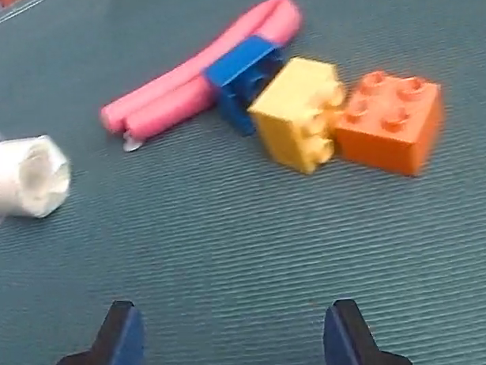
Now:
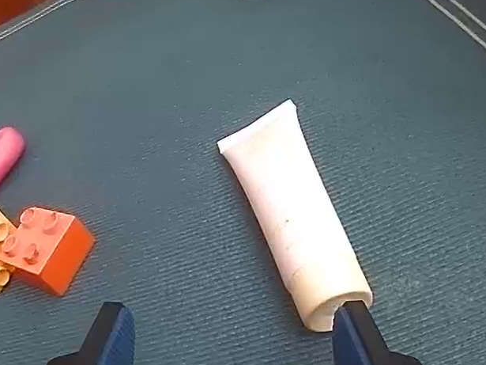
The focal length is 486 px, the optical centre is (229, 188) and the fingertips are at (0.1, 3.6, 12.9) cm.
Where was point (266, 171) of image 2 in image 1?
out of view
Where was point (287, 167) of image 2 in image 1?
out of view
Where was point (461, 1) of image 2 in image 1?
out of view
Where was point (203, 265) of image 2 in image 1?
out of view
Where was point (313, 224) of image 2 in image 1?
out of view
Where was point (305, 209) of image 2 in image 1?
out of view
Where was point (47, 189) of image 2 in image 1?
[350, 63]
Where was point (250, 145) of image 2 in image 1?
out of view
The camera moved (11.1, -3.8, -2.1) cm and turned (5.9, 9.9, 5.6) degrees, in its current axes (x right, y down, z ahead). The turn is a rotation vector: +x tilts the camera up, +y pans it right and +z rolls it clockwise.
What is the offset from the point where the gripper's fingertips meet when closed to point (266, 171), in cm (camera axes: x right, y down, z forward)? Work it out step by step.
Same point in image 1: out of view, so can't triangulate
Depth by eye ≈ 18.0 cm
Right of the camera = (x − centre x) × depth / focal length = (266 − 229) × 18.0 / 486 = 1.4 cm
Down from the camera = (y − centre y) × depth / focal length = (171 − 188) × 18.0 / 486 = -0.6 cm
From the fingertips = (right, down, depth) − fingertips = (1.4, -0.6, 18.0) − (0.1, 3.6, 12.9) = (1.3, -4.2, 5.1) cm
Would the fingertips close on that exact spot? no
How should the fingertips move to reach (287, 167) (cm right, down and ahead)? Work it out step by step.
Same point in image 1: out of view, so can't triangulate
Depth by eye ≈ 17.7 cm
Right of the camera = (x − centre x) × depth / focal length = (287 − 229) × 17.7 / 486 = 2.1 cm
Down from the camera = (y − centre y) × depth / focal length = (167 − 188) × 17.7 / 486 = -0.8 cm
From the fingertips = (right, down, depth) − fingertips = (2.1, -0.8, 17.7) − (0.1, 3.6, 12.9) = (2.0, -4.4, 4.8) cm
Would the fingertips close on that exact spot? no
